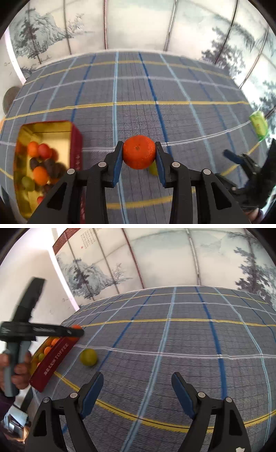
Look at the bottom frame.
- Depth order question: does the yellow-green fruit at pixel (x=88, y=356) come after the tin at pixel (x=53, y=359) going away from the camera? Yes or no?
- no
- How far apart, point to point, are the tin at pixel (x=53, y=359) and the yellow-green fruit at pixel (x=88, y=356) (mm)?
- 152 millimeters
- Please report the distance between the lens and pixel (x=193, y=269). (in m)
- 0.572 meters
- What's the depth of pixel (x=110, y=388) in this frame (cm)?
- 15.2 centimeters
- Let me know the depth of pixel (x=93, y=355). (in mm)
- 195 millimeters
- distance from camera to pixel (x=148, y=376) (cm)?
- 15.1 centimeters
